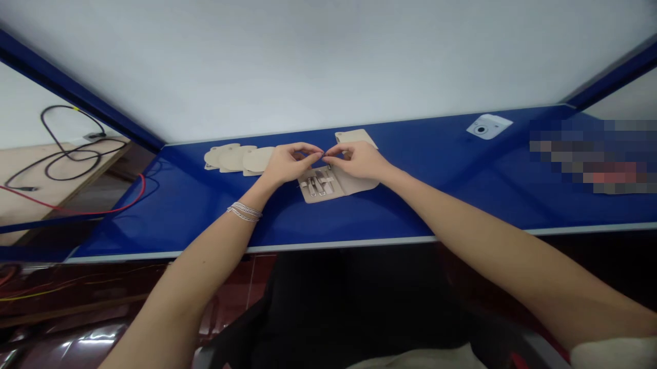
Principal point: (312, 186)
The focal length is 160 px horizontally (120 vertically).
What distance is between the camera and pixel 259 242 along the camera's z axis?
26.4 cm

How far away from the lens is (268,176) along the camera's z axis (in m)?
0.261

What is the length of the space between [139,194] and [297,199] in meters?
0.356

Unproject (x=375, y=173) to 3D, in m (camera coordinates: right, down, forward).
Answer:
(0.100, -0.028, 0.258)

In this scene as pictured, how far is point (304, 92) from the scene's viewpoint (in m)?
0.606

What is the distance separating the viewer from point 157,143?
0.465 meters

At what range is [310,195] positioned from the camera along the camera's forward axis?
1.007 ft

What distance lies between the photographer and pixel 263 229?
0.910 ft

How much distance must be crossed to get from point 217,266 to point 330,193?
218mm

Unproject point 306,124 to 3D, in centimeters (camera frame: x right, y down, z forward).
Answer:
(-2.0, -29.9, 59.1)

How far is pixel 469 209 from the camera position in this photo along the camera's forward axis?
0.687ft

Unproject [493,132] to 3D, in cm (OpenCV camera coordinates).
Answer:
(37.6, -15.1, 33.7)

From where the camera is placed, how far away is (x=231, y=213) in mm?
239

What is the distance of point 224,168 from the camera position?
0.376 m
